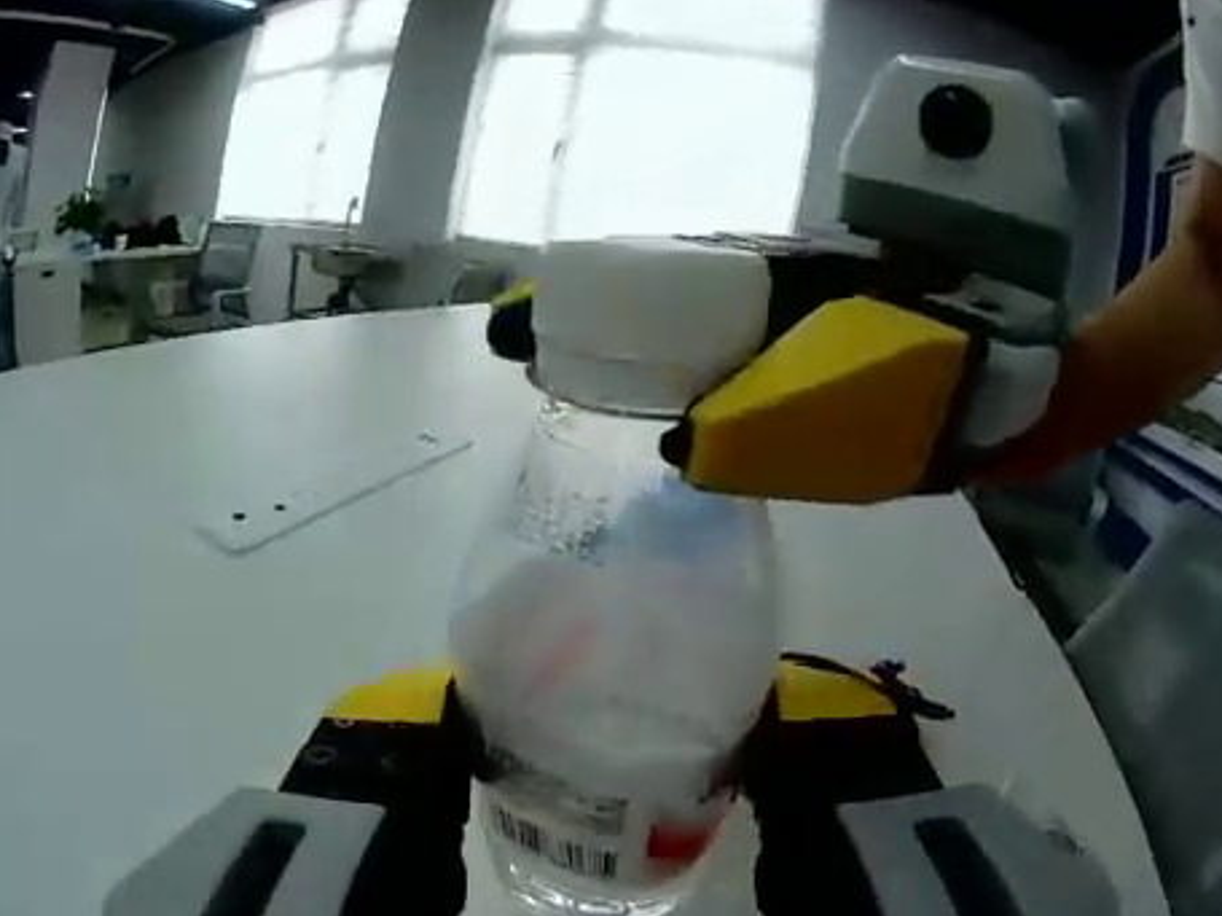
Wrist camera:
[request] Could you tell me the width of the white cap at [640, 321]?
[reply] roughly 29 millimetres
